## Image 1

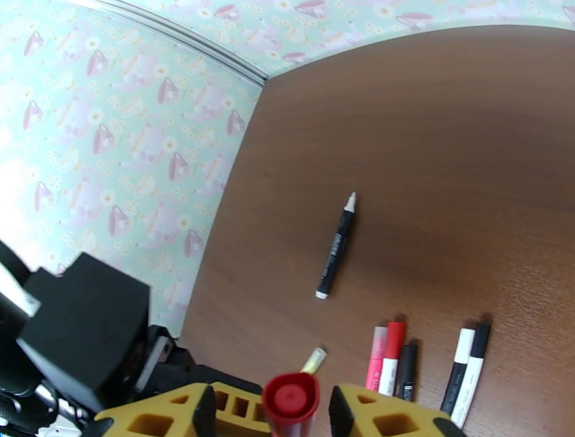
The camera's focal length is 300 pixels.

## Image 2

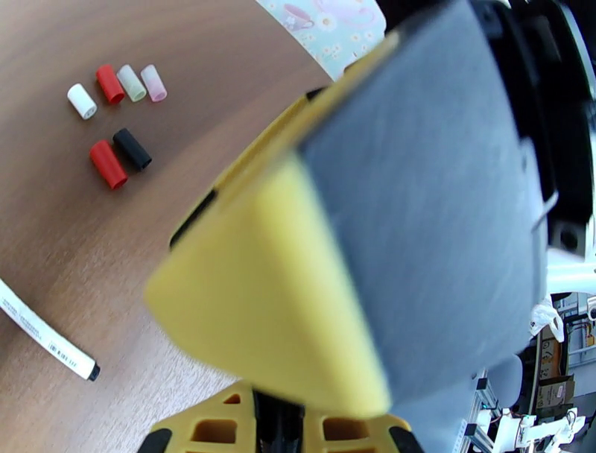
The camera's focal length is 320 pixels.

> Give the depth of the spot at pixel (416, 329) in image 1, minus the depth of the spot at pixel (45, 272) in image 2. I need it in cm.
10.7 cm.
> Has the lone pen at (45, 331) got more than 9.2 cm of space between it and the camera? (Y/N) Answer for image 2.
Y.
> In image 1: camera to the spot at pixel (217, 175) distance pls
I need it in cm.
Approx. 72.2 cm.
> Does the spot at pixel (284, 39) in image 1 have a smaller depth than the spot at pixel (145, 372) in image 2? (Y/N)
N.
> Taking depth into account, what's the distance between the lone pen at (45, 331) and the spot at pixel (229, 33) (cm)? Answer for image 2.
Approx. 38.4 cm.
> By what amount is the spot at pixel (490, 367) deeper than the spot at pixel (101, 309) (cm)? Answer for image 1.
Approx. 12.6 cm.
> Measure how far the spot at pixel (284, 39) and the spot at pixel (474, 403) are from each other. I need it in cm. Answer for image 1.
Approx. 69.6 cm.
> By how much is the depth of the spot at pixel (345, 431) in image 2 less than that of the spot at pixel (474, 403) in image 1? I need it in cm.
13.1 cm.
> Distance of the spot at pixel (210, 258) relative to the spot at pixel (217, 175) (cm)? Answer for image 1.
Approx. 21.4 cm.
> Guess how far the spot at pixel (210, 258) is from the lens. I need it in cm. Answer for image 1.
Approx. 63.9 cm.
